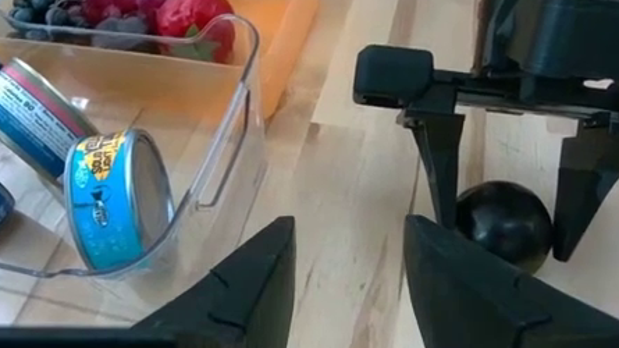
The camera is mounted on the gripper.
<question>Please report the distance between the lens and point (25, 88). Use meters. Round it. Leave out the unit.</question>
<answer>0.28</answer>
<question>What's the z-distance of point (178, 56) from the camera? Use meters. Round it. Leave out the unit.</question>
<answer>0.36</answer>
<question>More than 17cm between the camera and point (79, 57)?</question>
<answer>Yes.</answer>
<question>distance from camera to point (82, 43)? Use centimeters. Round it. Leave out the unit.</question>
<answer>36</answer>
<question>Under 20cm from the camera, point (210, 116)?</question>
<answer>No.</answer>
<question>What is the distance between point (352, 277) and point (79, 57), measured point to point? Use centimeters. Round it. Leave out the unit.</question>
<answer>26</answer>
